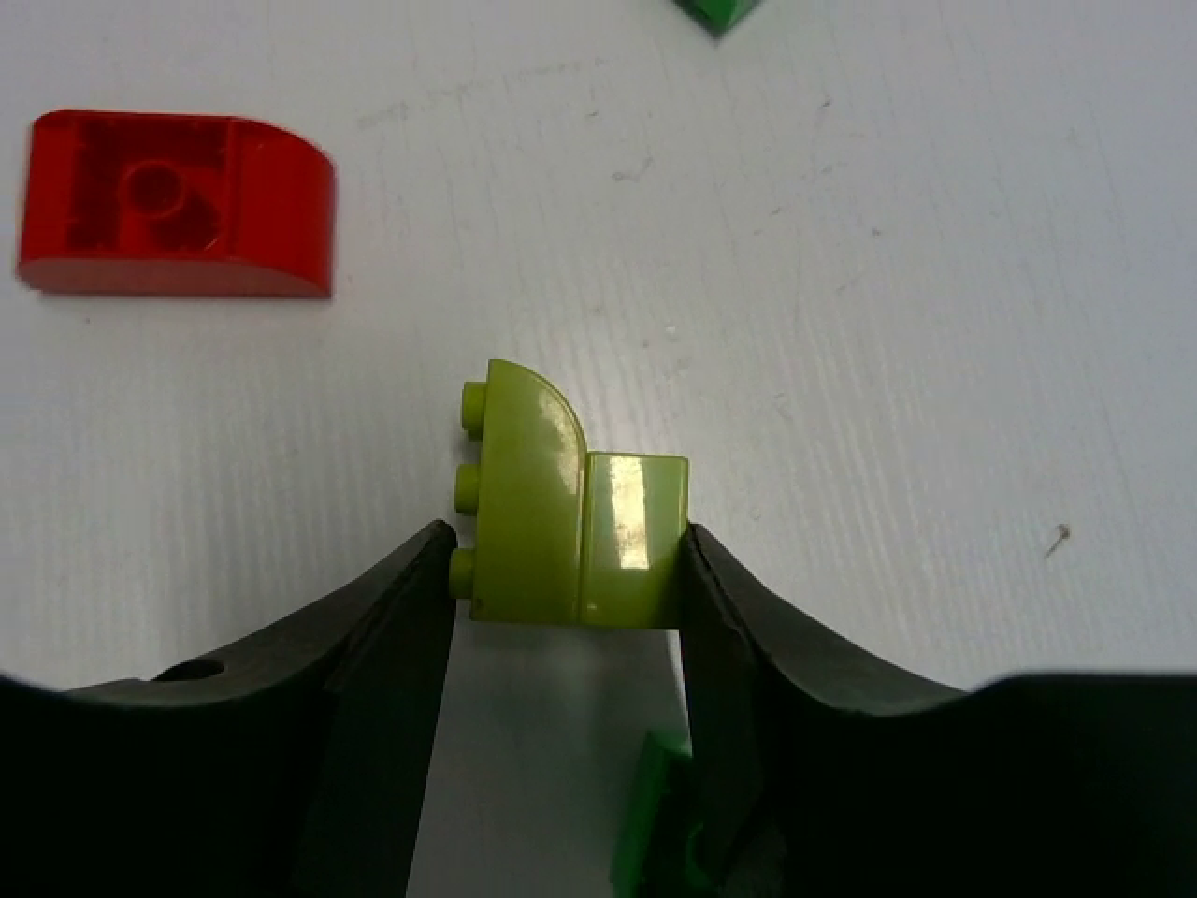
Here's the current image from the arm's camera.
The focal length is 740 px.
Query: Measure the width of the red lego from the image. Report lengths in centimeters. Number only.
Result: 4
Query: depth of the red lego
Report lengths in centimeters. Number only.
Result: 15
